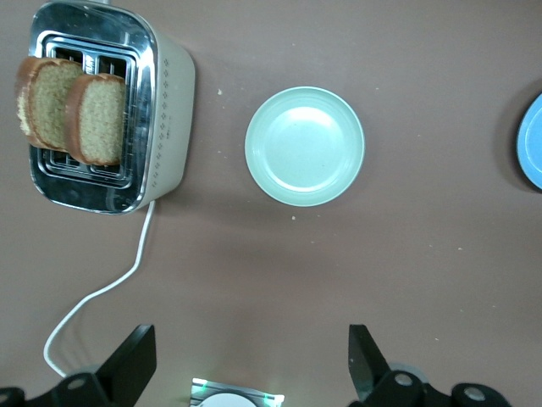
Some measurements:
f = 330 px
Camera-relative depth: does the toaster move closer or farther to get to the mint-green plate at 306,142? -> Farther.
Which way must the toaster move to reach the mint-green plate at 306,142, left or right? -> Right.
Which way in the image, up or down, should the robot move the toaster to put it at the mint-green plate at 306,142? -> Down.
